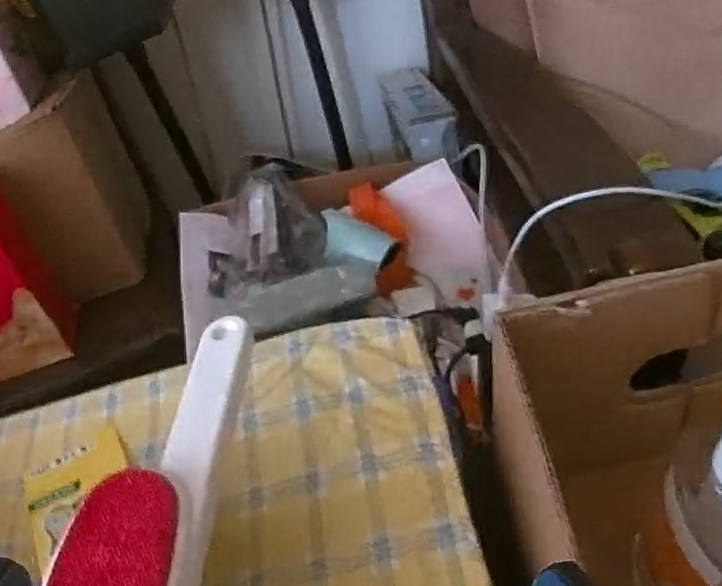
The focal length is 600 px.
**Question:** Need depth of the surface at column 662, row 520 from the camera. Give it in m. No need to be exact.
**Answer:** about 0.24m

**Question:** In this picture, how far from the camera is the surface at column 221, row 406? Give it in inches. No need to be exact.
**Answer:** about 10in

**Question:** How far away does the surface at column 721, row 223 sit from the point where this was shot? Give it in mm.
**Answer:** about 533mm

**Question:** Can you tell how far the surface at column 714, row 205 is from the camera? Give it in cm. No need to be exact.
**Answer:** about 53cm

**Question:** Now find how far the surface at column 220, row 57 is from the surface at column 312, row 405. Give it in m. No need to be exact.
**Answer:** about 0.78m

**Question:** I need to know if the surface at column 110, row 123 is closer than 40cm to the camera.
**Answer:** no

